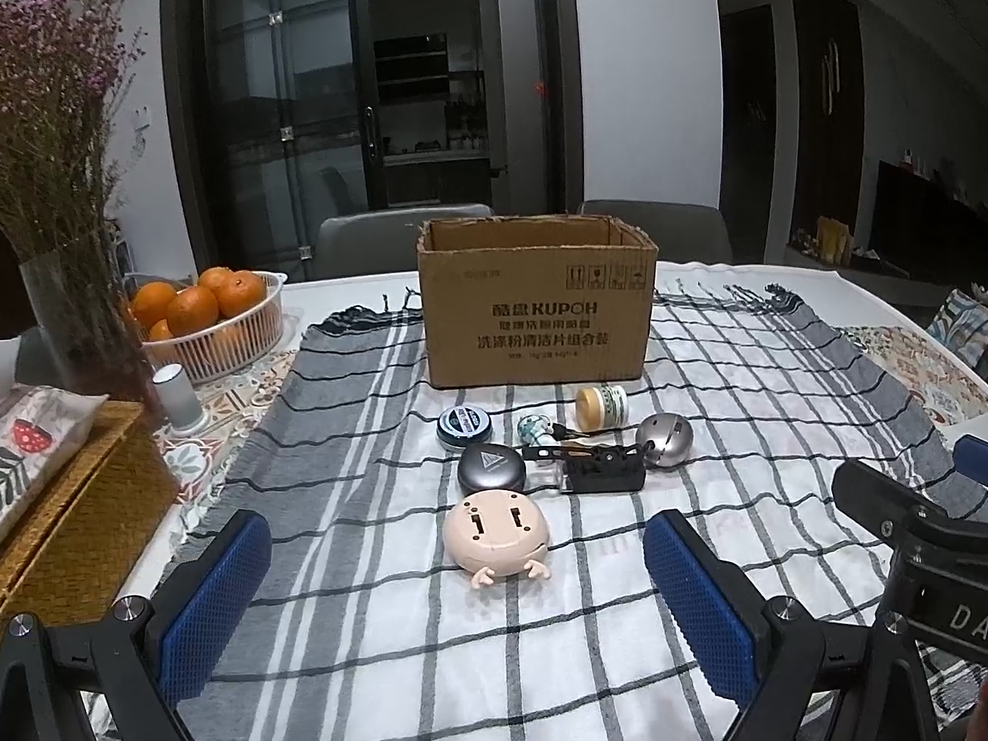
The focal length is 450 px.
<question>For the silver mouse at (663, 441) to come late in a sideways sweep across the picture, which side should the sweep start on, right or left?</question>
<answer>Left.</answer>
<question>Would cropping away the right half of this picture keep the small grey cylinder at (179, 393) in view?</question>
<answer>Yes.</answer>
